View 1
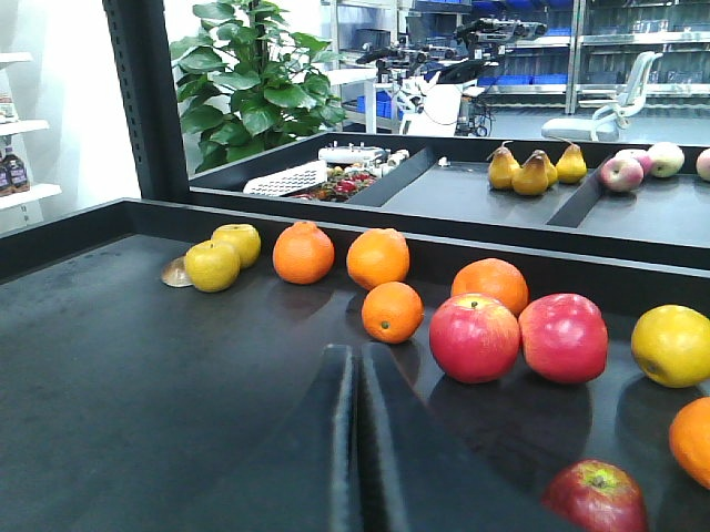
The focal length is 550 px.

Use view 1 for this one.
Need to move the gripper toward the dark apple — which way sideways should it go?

Right

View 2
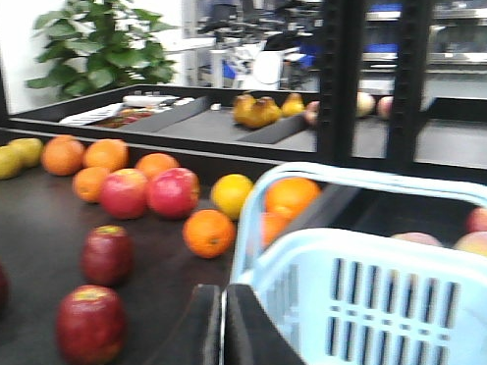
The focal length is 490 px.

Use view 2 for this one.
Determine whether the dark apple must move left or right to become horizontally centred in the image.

Right

